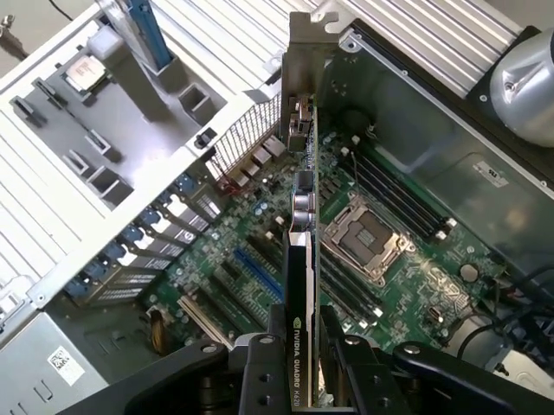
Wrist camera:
How far do you reckon the spot at (286, 183) is from the gpu at (298, 259)? Use a full sentence. Not visible? Then just say 'NOT_FOUND'. The spot at (286, 183) and the gpu at (298, 259) are 26.6 centimetres apart.
The spot at (354, 368) from the spot at (41, 325), distance? Use a full sentence. The spot at (354, 368) and the spot at (41, 325) are 24.6 centimetres apart.
Find the motherboard and give the pixel. Not visible? Then just say 'NOT_FOUND'. (406, 281)
